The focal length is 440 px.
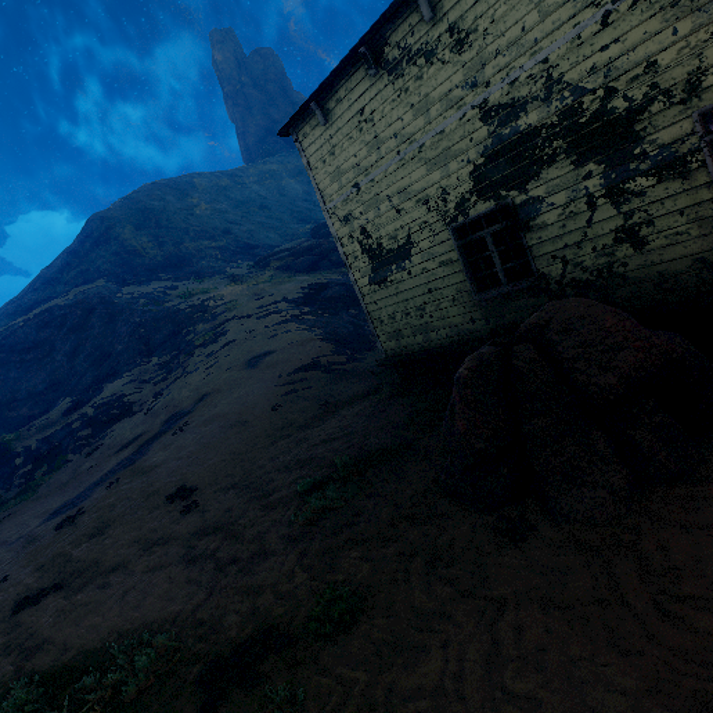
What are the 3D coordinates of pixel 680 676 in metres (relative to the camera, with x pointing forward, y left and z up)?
(2.77, -1.98, -1.94)

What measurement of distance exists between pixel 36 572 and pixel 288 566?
267 inches

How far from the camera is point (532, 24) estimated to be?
19.9 feet

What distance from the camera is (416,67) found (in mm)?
7602

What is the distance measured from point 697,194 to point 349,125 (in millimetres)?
6494

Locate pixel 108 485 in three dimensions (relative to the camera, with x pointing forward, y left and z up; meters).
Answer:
(13.61, 7.40, -3.81)

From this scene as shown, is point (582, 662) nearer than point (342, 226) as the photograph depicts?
Yes

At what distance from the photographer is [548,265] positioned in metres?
7.31

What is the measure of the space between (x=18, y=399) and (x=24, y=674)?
1168 inches

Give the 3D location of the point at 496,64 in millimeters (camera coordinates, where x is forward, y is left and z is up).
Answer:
(6643, -2180, 4567)

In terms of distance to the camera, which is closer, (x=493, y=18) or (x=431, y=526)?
(x=431, y=526)

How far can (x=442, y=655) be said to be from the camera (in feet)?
11.9

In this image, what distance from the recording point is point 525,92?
650 centimetres

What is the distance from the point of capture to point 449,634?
3.79m

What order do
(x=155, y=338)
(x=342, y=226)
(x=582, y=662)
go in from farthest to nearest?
(x=155, y=338), (x=342, y=226), (x=582, y=662)

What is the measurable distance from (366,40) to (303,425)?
359 inches

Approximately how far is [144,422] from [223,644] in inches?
625

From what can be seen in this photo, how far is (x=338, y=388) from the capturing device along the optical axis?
14.9 m

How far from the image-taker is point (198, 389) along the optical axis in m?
18.8

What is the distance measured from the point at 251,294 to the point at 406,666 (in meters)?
26.1

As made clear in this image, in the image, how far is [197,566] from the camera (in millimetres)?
6864

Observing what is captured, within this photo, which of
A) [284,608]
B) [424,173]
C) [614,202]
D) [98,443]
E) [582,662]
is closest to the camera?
[582,662]

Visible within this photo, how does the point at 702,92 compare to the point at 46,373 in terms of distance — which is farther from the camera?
the point at 46,373
